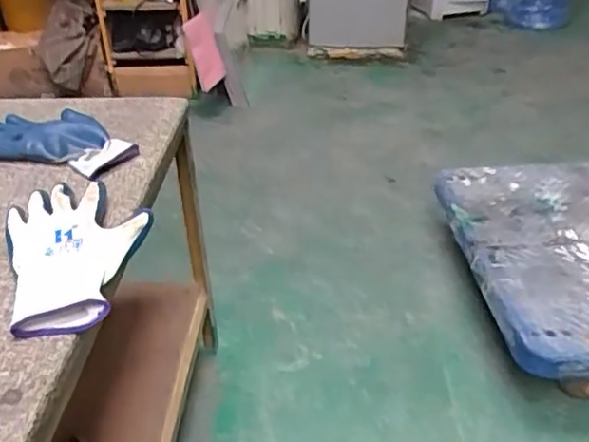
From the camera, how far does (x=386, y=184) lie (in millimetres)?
1657

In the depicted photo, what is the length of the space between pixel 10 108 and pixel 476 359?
36.39 inches

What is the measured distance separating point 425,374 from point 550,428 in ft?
0.725

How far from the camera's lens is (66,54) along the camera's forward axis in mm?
1980

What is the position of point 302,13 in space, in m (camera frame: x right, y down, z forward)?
(0.033, -0.884, 2.614)

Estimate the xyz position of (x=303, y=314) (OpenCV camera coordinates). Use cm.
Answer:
(1.8, 19.3, 126.7)

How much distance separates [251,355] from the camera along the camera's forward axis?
3.803 feet

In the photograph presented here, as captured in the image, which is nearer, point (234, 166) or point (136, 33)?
point (234, 166)

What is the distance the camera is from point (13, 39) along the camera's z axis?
209.1 centimetres

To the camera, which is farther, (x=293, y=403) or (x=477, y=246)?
(x=477, y=246)

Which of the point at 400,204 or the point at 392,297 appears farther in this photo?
the point at 400,204

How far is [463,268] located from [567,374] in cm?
44.7

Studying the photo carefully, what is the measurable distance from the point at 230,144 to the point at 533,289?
92.4 centimetres

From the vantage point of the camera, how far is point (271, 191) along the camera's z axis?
66.86 inches

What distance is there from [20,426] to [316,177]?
137.2 centimetres

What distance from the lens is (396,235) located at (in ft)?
4.966

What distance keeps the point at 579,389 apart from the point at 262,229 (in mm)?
755

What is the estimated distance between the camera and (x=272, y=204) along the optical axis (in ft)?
5.476

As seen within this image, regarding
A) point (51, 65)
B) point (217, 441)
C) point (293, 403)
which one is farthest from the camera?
point (51, 65)

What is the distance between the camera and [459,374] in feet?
3.793

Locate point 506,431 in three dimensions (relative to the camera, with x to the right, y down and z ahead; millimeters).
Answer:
(356, 353, 1051)

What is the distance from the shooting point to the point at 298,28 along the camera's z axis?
107.61 inches

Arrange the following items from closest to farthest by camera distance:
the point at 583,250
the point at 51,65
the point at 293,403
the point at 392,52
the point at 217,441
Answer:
the point at 217,441
the point at 293,403
the point at 583,250
the point at 51,65
the point at 392,52
